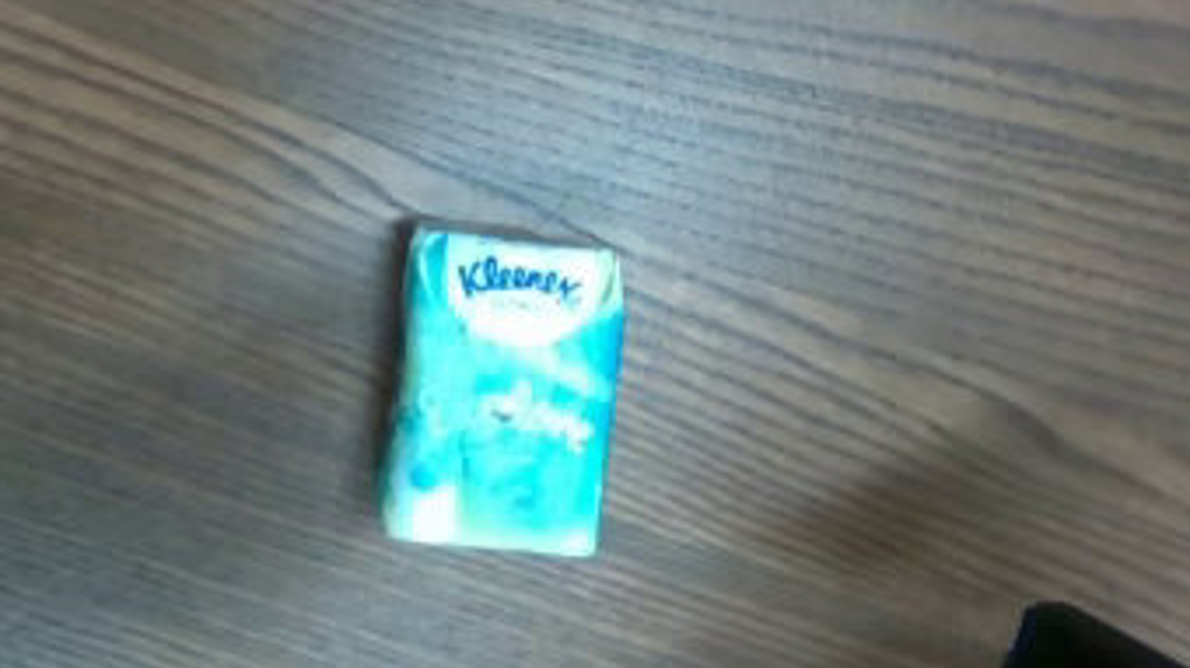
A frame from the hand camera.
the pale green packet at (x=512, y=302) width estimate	0.049 m
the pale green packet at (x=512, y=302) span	0.072 m
